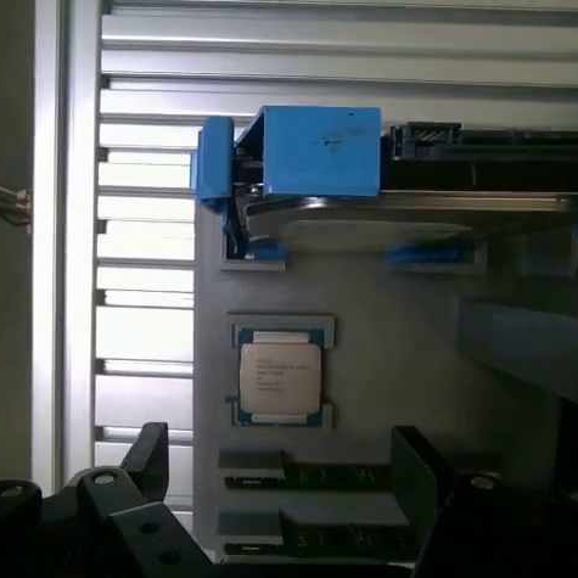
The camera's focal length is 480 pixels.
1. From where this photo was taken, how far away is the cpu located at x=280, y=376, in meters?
0.251 meters
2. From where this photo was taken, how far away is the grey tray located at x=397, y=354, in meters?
0.261 meters
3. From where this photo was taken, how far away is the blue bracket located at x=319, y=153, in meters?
0.106 meters
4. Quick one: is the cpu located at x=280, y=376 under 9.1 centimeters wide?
yes
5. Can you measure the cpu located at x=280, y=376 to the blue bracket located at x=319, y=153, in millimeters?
163 millimeters
